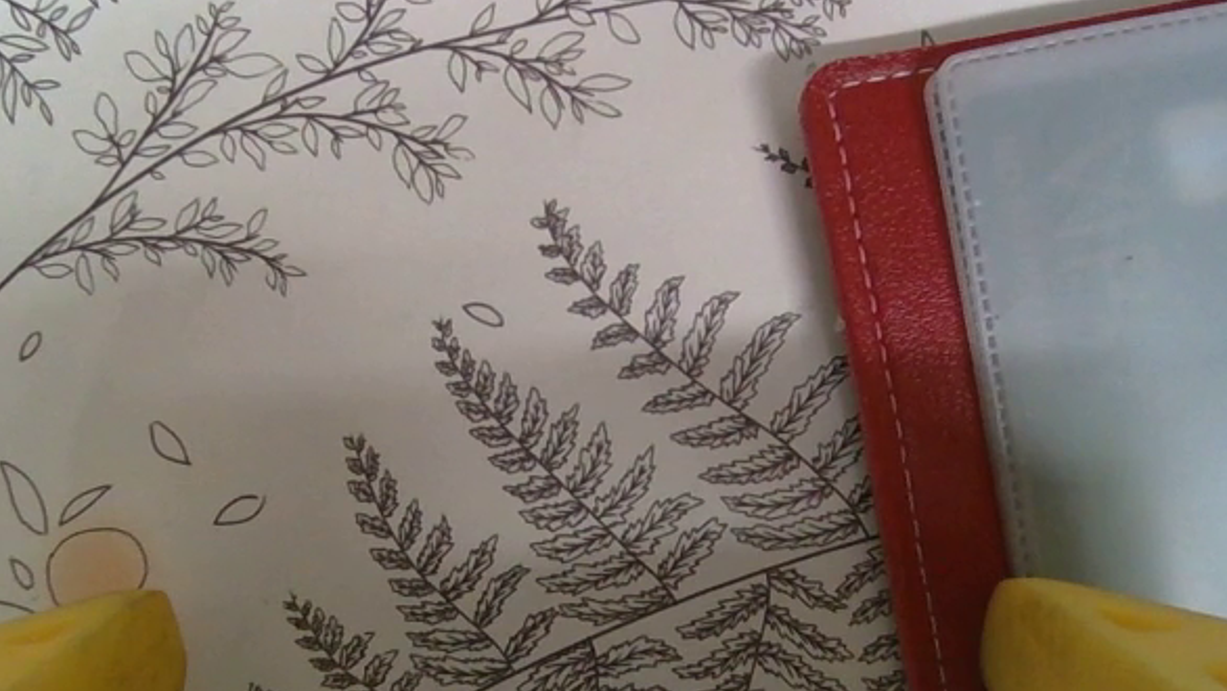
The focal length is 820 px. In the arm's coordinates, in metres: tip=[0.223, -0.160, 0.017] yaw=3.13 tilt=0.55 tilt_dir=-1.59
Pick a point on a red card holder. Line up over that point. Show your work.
Red card holder: pixel (865, 122)
Where the gripper would land: (583, 609)
Offset right in the picture ≈ 0.034 m
Offset up in the picture ≈ 0.058 m
Picture right, in the arm's axes = (cos(yaw), sin(yaw)) = (cos(3.13), sin(3.13)) = (-1.000, 0.012)
Picture up, in the arm's axes = (-sin(yaw), cos(yaw)) = (-0.012, -1.000)
Move = offset right × picture right + offset up × picture up = 0.034 × (-1.000, 0.012) + 0.058 × (-0.012, -1.000) = (-0.035, -0.058) m
Goal = tip + move = (0.223, -0.160) + (-0.035, -0.058) = (0.188, -0.218) m
Distance to move = √((-0.035)² + (-0.058)²) = 0.068 m
Lined up before the move (within 0.02 m)? 0.068 ≥ 0.02, so no
